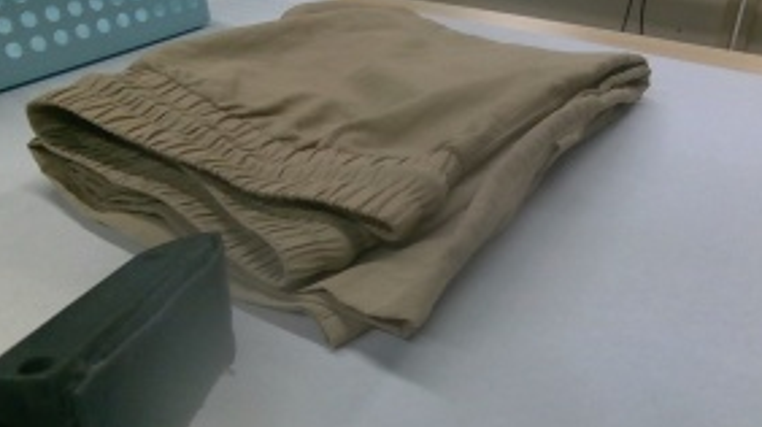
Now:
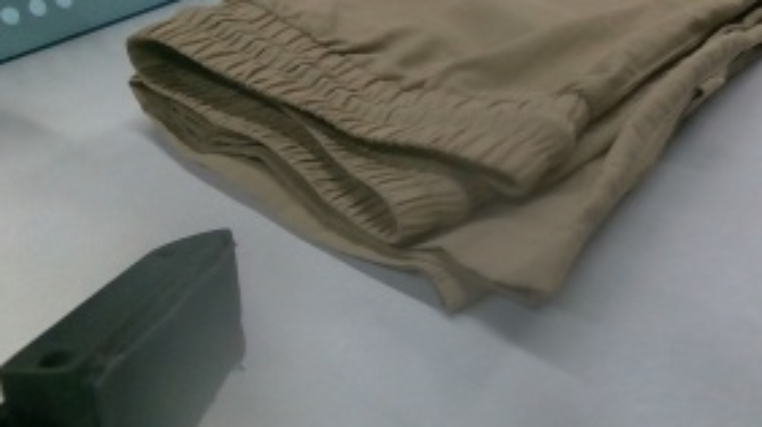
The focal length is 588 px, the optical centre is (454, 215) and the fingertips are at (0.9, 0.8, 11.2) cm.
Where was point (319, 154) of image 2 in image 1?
[215, 208]
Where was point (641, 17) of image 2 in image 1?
[512, 83]
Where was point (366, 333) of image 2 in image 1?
[254, 370]
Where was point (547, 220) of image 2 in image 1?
[420, 261]
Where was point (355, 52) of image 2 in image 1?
[254, 116]
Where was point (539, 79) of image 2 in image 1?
[420, 138]
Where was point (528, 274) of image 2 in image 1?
[397, 307]
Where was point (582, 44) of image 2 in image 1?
[460, 107]
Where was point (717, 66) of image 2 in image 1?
[572, 125]
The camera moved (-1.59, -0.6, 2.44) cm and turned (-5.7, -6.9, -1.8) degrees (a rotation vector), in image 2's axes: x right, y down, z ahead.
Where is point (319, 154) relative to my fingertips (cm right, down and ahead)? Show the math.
Same point in image 1: (215, 208)
Lens distortion: small
Without the rotation = (215, 208) rotated by (5.7, 6.9, 1.8) degrees = (294, 144)
Disparity in x = 294 - 319 = -25 px
Pixels from centre = 294 - 454 = -160 px
Depth = (focal length × move right - pixels from centre × move ahead) / disparity = (588 × (-1.59) - (-160) × 2.44) / (-25) = (-934.92 - (-390.4)) / (-25) = -544.52 / (-25) = 21.8 cm
Right of the camera = (x - centre x) × depth / focal length = (319 - 454) × 21.8 / 588 = -5.0 cm
Down from the camera = (y - centre y) × depth / focal length = (154 - 215) × 21.8 / 588 = -2.3 cm
Offset = (right, down, depth) - fingertips = (-5.0, -2.3, 21.8) - (0.9, 0.8, 11.2) = (-5.9, -3.1, 10.6) cm
Would the fingertips close on that exact spot? no
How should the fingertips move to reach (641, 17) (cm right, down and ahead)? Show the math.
Same point in image 1: (512, 83)
Lens distortion: small
Without the rotation = (512, 83) rotated by (5.7, 6.9, 1.8) degrees = (593, 20)
Disparity in x = 593 - 641 = -48 px
Pixels from centre = 593 - 454 = 139 px
Depth = (focal length × move right - pixels from centre × move ahead) / disparity = (588 × (-1.59) - 139 × 2.44) / (-48) = (-934.92 - 339.16) / (-48) = -1274.08 / (-48) = 26.5 cm
Right of the camera = (x - centre x) × depth / focal length = (641 - 454) × 26.5 / 588 = 8.4 cm
Down from the camera = (y - centre y) × depth / focal length = (17 - 215) × 26.5 / 588 = -8.9 cm
Offset = (right, down, depth) - fingertips = (8.4, -8.9, 26.5) - (0.9, 0.8, 11.2) = (7.5, -9.7, 15.3) cm
Would the fingertips close on that exact spot? no
